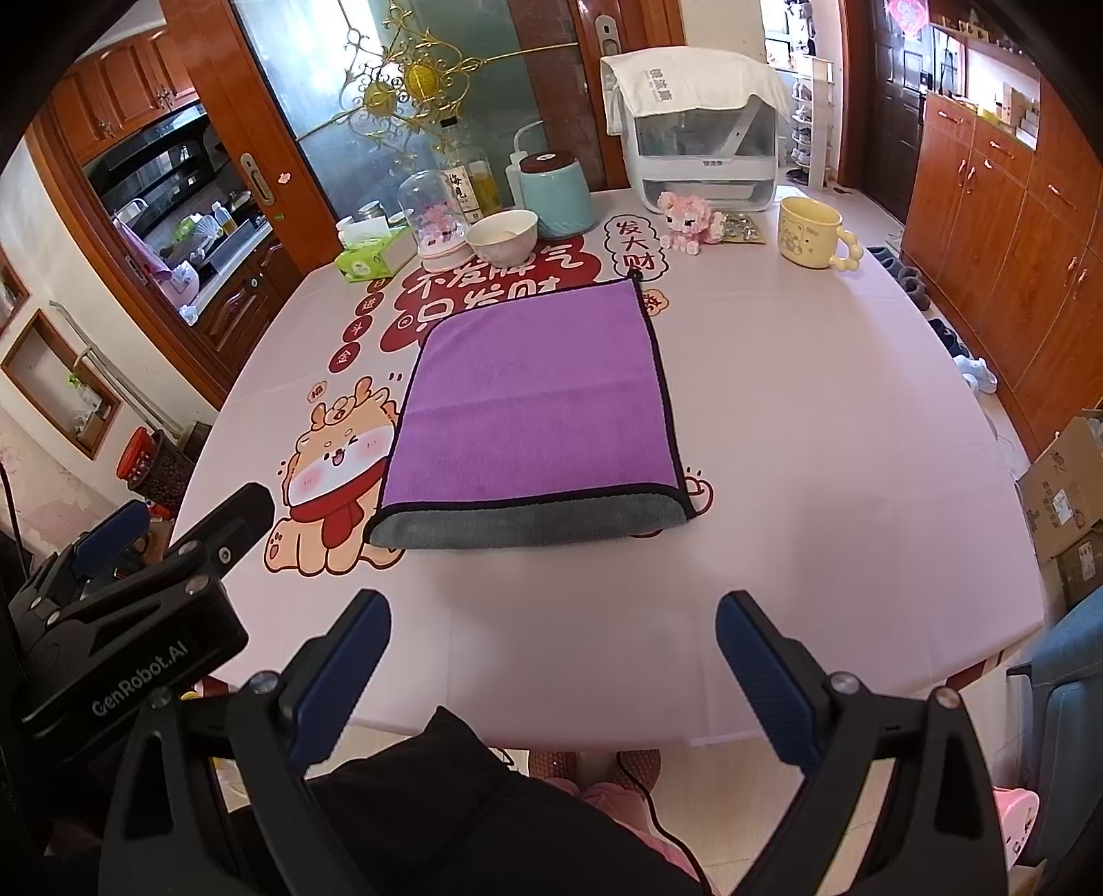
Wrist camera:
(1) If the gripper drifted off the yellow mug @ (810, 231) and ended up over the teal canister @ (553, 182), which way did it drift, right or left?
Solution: Left
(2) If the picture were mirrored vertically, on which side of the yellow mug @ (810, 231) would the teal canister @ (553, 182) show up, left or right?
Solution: Left
